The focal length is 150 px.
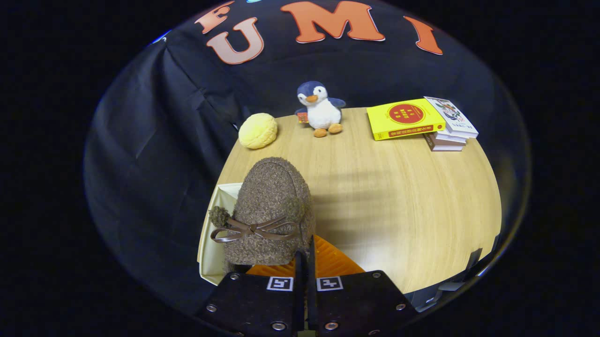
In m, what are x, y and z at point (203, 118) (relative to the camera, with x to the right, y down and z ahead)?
(-0.674, -0.426, 0.790)

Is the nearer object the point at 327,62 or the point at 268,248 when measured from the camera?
the point at 268,248

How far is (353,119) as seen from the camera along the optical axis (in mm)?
570

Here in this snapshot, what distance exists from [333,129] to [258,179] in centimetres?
44.6

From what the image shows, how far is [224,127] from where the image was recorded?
938mm

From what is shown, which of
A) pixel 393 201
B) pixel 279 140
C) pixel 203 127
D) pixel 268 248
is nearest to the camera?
pixel 268 248

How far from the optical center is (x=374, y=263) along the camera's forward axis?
28.5 cm

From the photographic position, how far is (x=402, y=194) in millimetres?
362

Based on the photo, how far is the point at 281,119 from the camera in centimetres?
70.9

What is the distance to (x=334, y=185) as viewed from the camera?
441 mm

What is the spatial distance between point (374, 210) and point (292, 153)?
1.183 feet

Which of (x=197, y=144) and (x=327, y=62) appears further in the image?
(x=197, y=144)

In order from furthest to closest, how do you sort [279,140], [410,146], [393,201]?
[279,140], [410,146], [393,201]

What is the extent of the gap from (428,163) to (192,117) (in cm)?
123.2

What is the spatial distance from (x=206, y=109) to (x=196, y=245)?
1017 millimetres

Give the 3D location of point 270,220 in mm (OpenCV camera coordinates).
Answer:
(-28, 43, 119)

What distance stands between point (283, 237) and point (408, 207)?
1.229 ft

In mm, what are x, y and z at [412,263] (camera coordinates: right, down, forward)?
(267, 253, 247)

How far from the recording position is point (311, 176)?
0.481 meters

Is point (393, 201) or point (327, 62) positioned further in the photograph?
point (327, 62)

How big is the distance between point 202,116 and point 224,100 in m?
0.191

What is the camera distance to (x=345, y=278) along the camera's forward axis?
6.6 cm

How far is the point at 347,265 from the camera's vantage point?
0.285 ft
